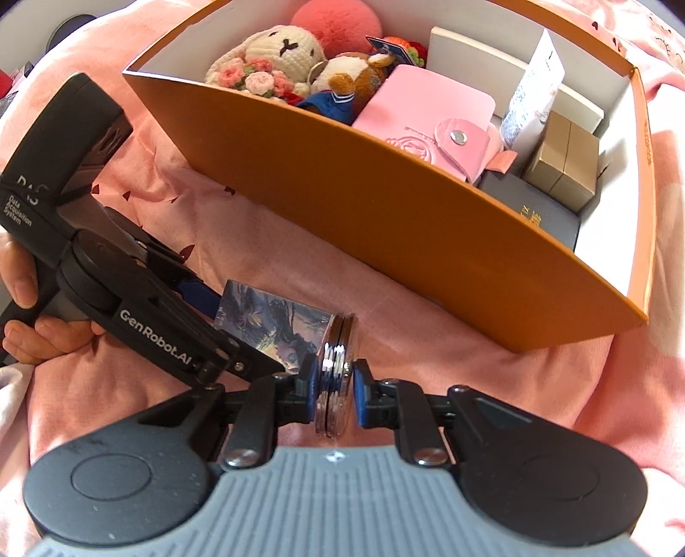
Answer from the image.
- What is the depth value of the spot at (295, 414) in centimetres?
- 9.2 centimetres
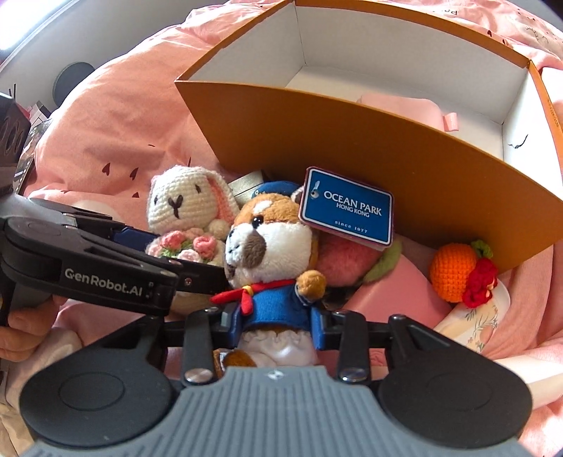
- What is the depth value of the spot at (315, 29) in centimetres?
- 25.8 centimetres
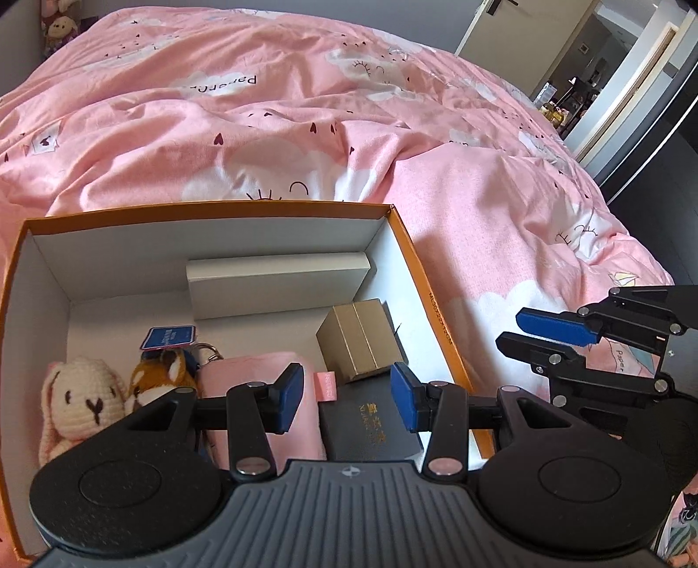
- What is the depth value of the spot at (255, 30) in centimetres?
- 50.3 centimetres
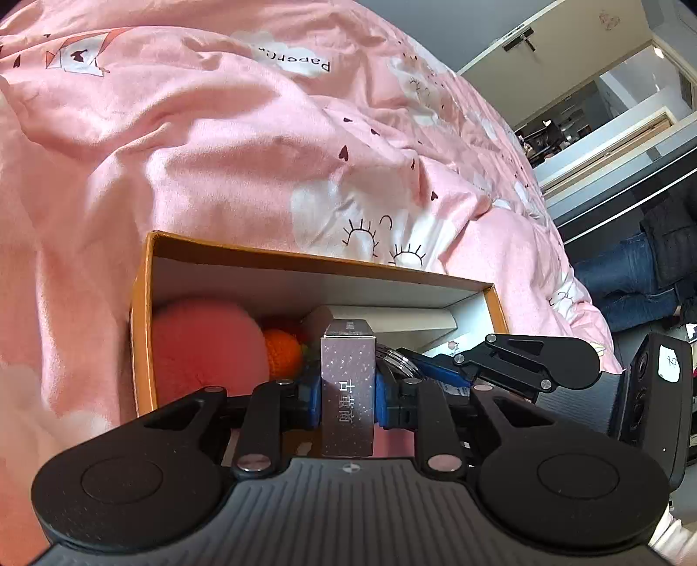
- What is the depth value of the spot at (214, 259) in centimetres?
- 13.0 centimetres
